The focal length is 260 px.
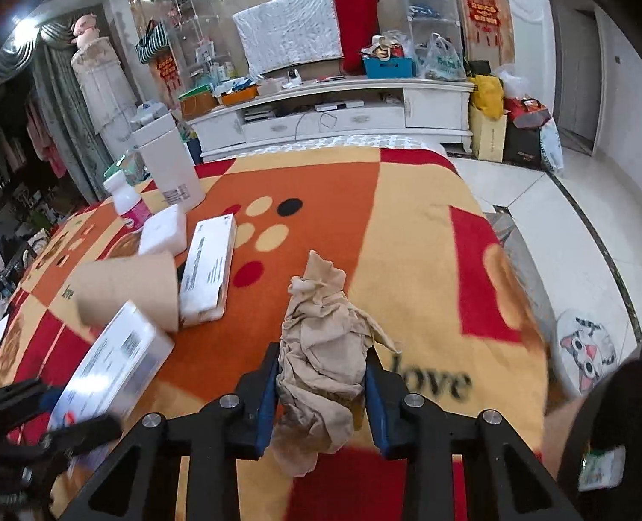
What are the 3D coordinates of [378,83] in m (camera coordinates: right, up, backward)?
(0.329, 1.032, -1.252)

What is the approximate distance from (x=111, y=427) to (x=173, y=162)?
328 mm

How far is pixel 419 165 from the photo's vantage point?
0.317 meters

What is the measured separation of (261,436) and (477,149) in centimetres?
177.1

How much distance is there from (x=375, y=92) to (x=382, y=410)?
1.847 metres

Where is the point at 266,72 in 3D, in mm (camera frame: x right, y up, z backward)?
(-382, 1399, -1553)

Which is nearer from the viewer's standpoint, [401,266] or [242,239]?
[401,266]

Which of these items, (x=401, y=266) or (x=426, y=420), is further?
(x=401, y=266)

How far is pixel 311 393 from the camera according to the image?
0.084 metres

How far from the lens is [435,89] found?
46.45 inches

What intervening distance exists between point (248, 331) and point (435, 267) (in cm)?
15.1

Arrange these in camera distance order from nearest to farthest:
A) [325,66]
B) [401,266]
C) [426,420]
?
[426,420]
[401,266]
[325,66]

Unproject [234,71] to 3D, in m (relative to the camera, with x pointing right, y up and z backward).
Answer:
(-0.669, 1.531, -1.626)

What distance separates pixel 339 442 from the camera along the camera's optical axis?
0.082 metres

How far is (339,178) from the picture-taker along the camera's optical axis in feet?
1.053

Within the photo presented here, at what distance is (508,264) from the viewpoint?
19.5cm

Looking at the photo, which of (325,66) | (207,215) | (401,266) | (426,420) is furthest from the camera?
(325,66)

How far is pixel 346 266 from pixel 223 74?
2133 millimetres

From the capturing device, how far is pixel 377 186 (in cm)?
29.4

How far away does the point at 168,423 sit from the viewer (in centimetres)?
6.0

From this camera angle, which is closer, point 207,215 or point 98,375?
point 98,375

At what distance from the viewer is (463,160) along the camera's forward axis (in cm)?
134.3

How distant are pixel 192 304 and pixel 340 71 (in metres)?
1.930
